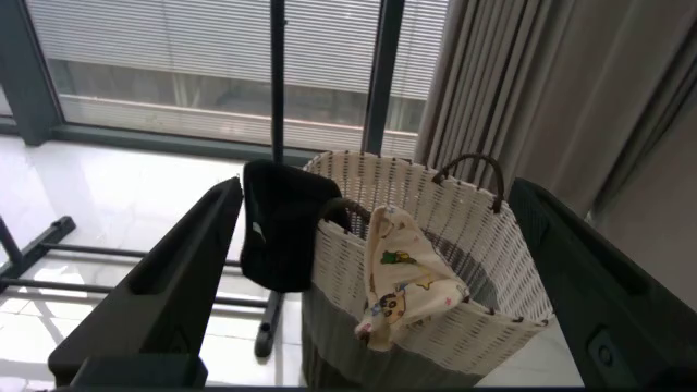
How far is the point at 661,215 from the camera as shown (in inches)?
45.67

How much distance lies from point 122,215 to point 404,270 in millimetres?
1056

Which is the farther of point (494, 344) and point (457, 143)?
point (457, 143)

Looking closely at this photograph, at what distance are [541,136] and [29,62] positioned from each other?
2059 mm

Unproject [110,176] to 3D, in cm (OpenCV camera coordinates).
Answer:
(-85.6, -6.7, 128.1)

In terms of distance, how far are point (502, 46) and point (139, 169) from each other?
1.39 meters

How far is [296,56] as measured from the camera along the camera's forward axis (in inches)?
55.75

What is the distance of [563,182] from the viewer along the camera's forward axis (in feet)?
4.68

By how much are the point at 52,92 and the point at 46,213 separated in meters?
0.72

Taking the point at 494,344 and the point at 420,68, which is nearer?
the point at 494,344

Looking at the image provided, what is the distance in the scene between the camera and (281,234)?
0.54m

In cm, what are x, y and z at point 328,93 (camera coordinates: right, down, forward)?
(-6.7, -43.2, 148.8)

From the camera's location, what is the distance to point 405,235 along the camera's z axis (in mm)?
450

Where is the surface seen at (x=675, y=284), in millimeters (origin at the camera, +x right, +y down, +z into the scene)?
(1022, 276, 1066)

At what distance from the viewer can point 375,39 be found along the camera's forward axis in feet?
4.45

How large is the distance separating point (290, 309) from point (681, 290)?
3.848 feet

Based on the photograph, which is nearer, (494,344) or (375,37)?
(494,344)

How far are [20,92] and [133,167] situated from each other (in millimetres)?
573

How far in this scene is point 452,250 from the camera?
788 mm

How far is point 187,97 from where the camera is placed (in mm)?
1523

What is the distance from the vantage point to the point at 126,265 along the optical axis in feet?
3.21
